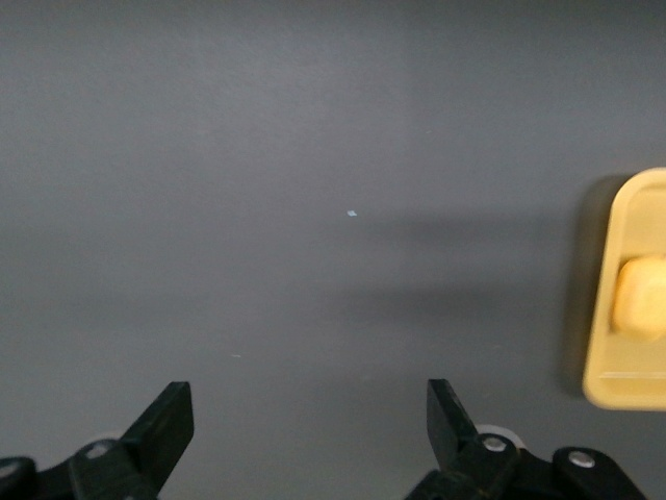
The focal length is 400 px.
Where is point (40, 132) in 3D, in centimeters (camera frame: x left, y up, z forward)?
(31.8, 13.1, 43.0)

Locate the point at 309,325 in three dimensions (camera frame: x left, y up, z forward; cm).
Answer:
(3.1, -8.3, 47.2)

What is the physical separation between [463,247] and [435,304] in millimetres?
72

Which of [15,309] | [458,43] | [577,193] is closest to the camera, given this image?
[458,43]

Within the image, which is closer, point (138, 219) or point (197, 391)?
point (138, 219)

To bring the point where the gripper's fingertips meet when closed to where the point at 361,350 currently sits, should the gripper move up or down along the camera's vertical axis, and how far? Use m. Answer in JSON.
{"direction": "down", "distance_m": 0.051}

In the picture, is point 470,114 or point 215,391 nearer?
point 470,114

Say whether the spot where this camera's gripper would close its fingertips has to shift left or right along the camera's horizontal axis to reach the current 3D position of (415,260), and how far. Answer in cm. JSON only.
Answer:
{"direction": "right", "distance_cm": 9.7}

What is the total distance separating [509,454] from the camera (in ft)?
0.333

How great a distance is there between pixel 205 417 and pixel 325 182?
33.7 centimetres

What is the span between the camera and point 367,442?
1.674 feet

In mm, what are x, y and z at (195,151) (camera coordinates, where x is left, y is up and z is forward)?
(149, 109, 425)

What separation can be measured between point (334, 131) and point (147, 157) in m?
0.203

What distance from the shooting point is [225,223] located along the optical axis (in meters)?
0.444

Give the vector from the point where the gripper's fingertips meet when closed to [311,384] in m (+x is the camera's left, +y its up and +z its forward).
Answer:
(0.020, -0.097, 0.329)

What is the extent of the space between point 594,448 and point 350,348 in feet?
1.080

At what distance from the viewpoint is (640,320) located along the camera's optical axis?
0.399m

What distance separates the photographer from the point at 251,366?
1.611ft

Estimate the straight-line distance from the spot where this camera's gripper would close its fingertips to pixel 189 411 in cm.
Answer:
4.7

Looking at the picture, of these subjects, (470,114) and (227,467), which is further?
(227,467)

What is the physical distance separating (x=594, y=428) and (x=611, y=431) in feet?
0.066

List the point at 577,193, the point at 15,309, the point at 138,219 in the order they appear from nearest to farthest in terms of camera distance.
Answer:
the point at 577,193
the point at 138,219
the point at 15,309

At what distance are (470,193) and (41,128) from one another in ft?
1.517

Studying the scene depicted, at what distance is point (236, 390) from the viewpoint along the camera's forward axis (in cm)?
50.1

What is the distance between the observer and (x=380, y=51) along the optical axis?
389 mm

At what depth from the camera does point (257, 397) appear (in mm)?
503

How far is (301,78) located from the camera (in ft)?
1.311
